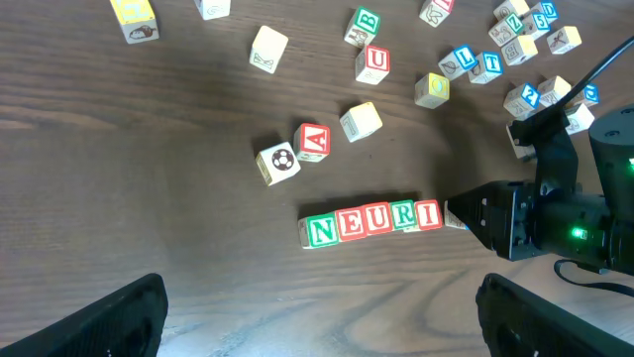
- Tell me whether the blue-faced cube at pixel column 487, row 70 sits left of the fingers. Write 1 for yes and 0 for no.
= 0
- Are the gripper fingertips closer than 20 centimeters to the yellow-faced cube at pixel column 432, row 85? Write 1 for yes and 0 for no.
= 0
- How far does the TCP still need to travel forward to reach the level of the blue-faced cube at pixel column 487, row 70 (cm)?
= 37.4
